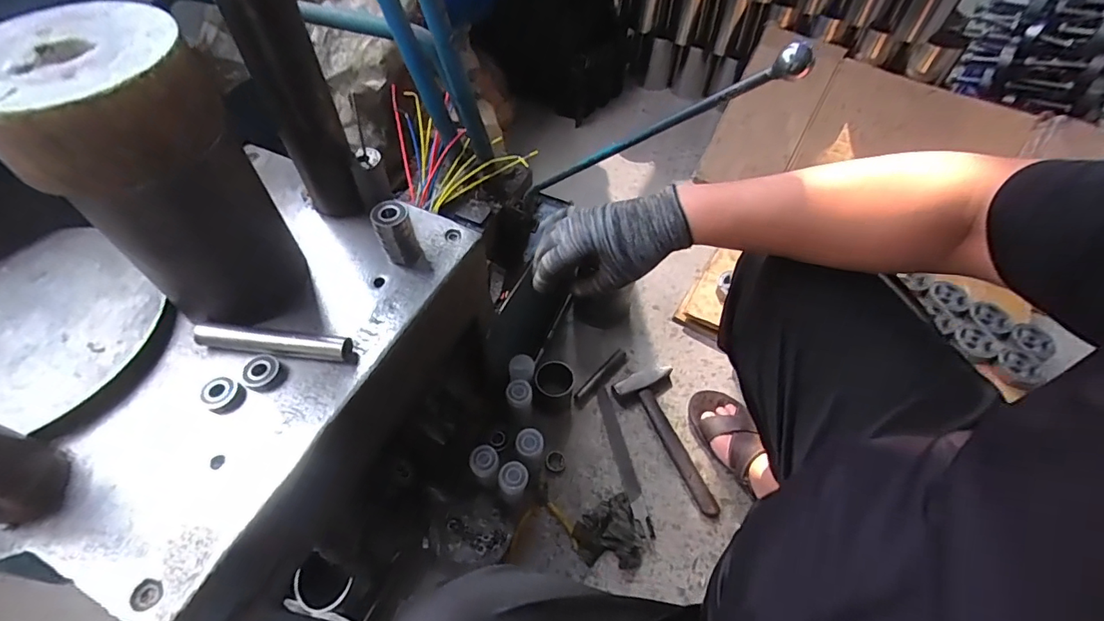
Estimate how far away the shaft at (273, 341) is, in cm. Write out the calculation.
Edge pixels: (192, 335), (352, 351)
Physical span ≈ 15.8 cm
Span in the image = √((352 − 192)² + (351 − 335)²) = 161 px
Focal length ≈ 500 px
Depth = focal length × physical span ÷ span in the image = 500 × 15.8 ÷ 161 = 49.1 cm
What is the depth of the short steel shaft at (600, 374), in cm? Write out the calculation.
Edge pixels: (625, 351), (573, 404)
Physical span ≈ 14.7 cm
Span in the image = √((625 − 573)² + (404 − 351)²) = 74 px
Depth = focal length × physical span ÷ span in the image = 500 × 14.7 ÷ 74 = 99.3 cm
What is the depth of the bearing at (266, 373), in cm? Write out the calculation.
Edge pixels: (241, 374), (286, 374)
Physical span ≈ 4.3 cm
Span in the image = 286 − 241 = 45 px
Depth = focal length × physical span ÷ span in the image = 500 × 4.3 ÷ 45 = 47.8 cm
